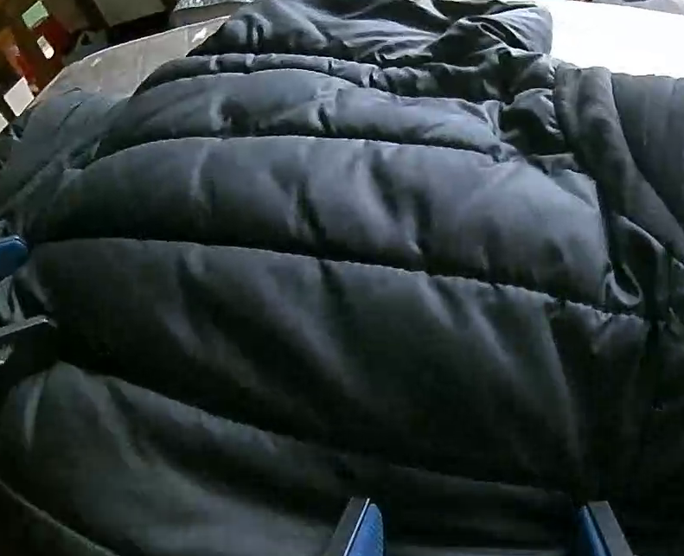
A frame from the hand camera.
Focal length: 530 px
Prompt: does the spot at pixel (116, 514) sit closer to the lens than the spot at pixel (425, 131) does
Response: Yes

Prompt: So how far is the spot at pixel (425, 131) from the spot at pixel (648, 492), in meters?
Response: 0.110 m

Prompt: Of the spot at pixel (648, 492) and the spot at pixel (320, 165), which is a longer way from the camera?
Response: The spot at pixel (320, 165)

Prompt: I want to know how far the spot at pixel (460, 105) is from the spot at pixel (163, 119). I need it in meters.
Response: 0.109 m

Prompt: How far from the camera would you say the spot at pixel (306, 217) is, in meters?
Response: 0.135 m

Prompt: Depth to the spot at pixel (460, 105), please. I need it in meters.
Response: 0.155 m

Prompt: depth from camera for the spot at pixel (163, 119)
I need it in meters.
Response: 0.189 m

